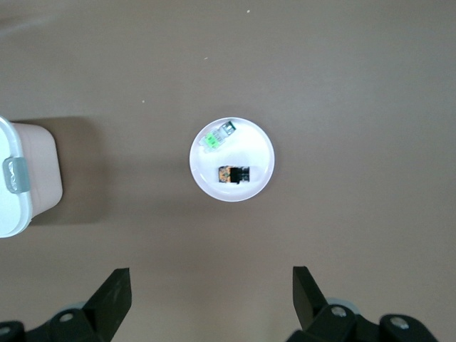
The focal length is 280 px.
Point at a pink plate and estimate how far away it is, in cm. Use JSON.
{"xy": [260, 146], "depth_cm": 60.5}
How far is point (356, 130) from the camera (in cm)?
58.7
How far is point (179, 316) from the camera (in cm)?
69.0
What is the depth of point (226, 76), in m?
0.593
